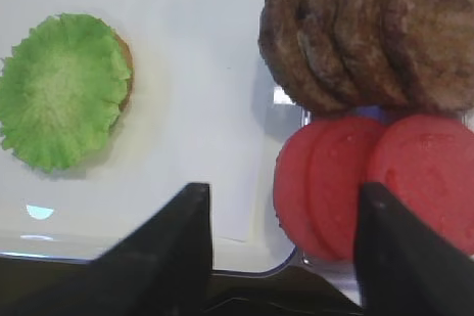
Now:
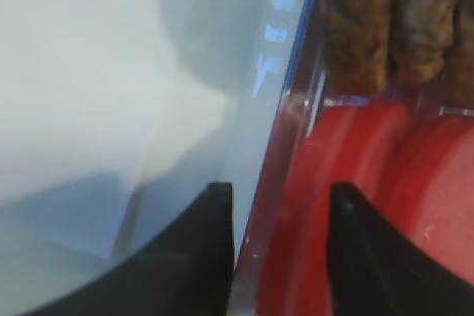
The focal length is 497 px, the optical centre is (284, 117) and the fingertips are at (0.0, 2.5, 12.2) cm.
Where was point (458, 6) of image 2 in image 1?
[341, 55]
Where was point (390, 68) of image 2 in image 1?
[329, 94]
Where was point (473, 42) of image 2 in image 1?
[353, 68]
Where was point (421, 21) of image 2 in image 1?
[317, 66]
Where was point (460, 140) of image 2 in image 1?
[394, 126]
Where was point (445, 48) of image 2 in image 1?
[340, 74]
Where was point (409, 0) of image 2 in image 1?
[309, 59]
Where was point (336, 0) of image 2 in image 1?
[272, 68]
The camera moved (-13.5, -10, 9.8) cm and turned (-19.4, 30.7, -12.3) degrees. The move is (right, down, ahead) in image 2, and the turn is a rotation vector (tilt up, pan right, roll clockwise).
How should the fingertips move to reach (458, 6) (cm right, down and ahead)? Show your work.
In image 1: (341, 55)
Lens distortion: small
With the camera's turn undone = (341, 55) rotated by (19.4, -30.7, 12.3) degrees = (88, -164)
Disparity in x = 88 - 458 = -370 px
Pixels from centre = 88 - 284 = -196 px
Depth = (focal length * move right - pixels from centre * move ahead) / disparity = (497 * (-13.5) - (-196) * 9.8) / (-370) = (-6709.5 - (-1920.8)) / (-370) = -4788.7 / (-370) = 12.9 cm
Right of the camera = (x - centre x) * depth / focal length = (458 - 284) * 12.9 / 497 = 4.5 cm
Down from the camera = (y - centre y) * depth / focal length = (6 - 117) * 12.9 / 497 = -2.9 cm
Offset = (right, down, depth) - fingertips = (4.5, -2.9, 12.9) - (0.0, 2.5, 12.2) = (4.5, -5.4, 0.7) cm
Is that point where the fingertips would close? no
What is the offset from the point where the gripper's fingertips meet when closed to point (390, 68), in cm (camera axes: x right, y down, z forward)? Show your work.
In image 1: (329, 94)
Lens distortion: small
With the camera's turn undone = (329, 94) rotated by (19.4, -30.7, 12.3) degrees = (64, -120)
Disparity in x = 64 - 390 = -326 px
Pixels from centre = 64 - 284 = -220 px
Depth = (focal length * move right - pixels from centre * move ahead) / disparity = (497 * (-13.5) - (-220) * 9.8) / (-326) = (-6709.5 - (-2156)) / (-326) = -4553.5 / (-326) = 14.0 cm
Right of the camera = (x - centre x) * depth / focal length = (390 - 284) * 14.0 / 497 = 3.0 cm
Down from the camera = (y - centre y) * depth / focal length = (68 - 117) * 14.0 / 497 = -1.4 cm
Offset = (right, down, depth) - fingertips = (3.0, -1.4, 14.0) - (0.0, 2.5, 12.2) = (3.0, -3.9, 1.8) cm
Is that point where the fingertips would close? no
